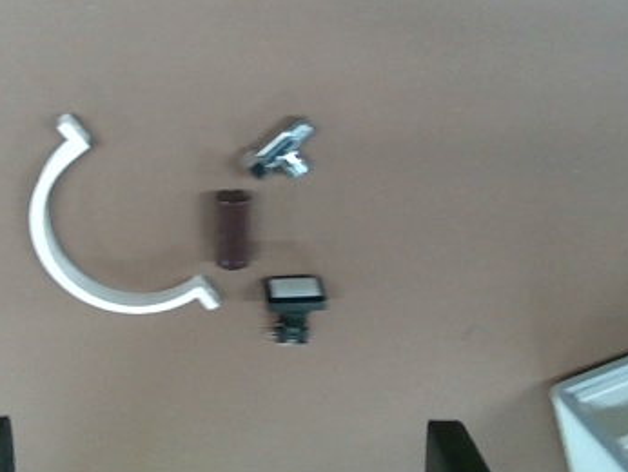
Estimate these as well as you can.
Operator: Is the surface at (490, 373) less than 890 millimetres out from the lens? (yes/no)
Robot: Yes
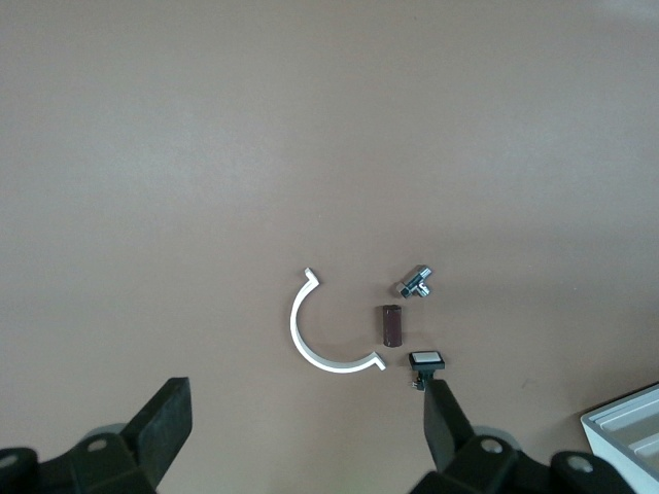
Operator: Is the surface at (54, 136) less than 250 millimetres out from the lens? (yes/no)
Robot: No
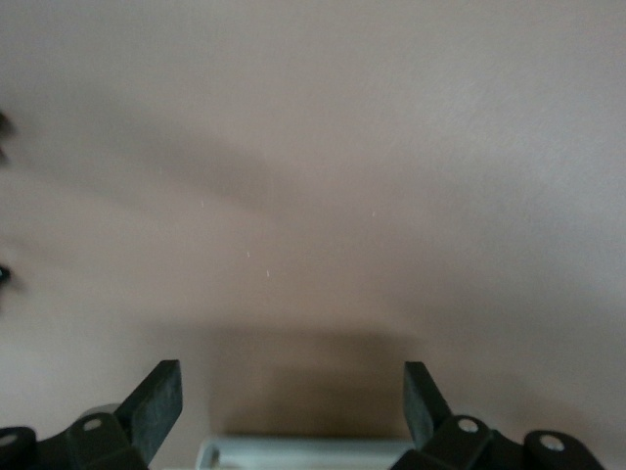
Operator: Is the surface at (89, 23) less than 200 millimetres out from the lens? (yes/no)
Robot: No
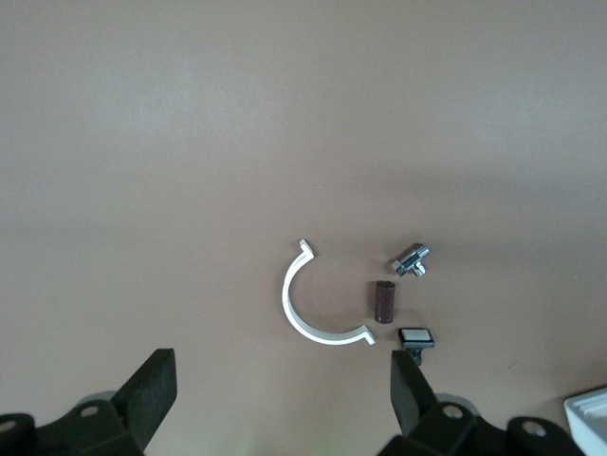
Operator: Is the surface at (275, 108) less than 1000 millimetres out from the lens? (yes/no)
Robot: Yes
